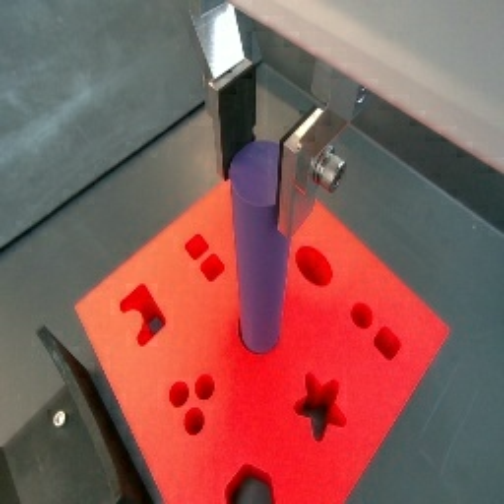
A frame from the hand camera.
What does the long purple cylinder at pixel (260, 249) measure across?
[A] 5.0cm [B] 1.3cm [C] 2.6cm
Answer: [C] 2.6cm
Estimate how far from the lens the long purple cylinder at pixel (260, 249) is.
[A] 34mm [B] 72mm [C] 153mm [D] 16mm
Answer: [C] 153mm
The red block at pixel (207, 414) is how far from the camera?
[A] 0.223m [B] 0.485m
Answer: [A] 0.223m
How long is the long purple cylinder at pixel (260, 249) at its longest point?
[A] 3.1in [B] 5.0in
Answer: [B] 5.0in
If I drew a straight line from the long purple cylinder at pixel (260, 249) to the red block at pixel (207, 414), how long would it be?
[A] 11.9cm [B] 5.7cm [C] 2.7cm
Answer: [A] 11.9cm
